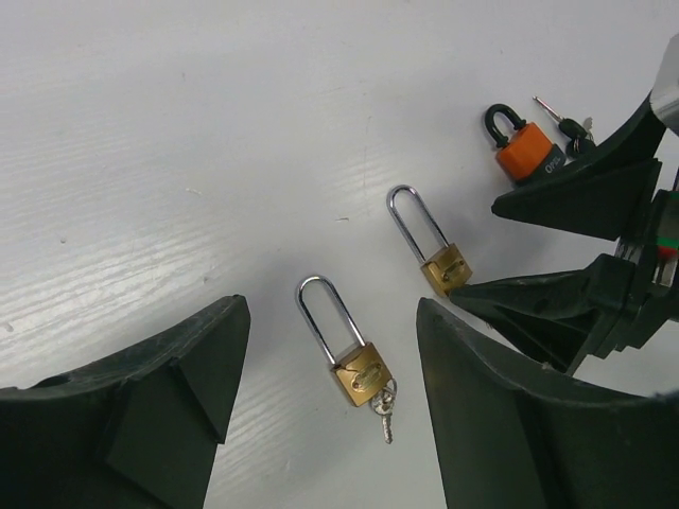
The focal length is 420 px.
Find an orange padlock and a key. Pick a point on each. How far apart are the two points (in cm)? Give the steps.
Orange padlock: pixel (528, 158), depth ≈ 31.2 cm
Key: pixel (383, 402), depth ≈ 25.5 cm
Difference across the image ≈ 20.0 cm
Depth difference = 31.2 - 25.5 = 5.7 cm
Distance = √(difference across the image² + depth difference²) = √(20.0² + 5.7²) = 20.8 cm
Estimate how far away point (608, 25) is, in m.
0.409
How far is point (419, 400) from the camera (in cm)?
27.1
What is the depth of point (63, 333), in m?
0.196
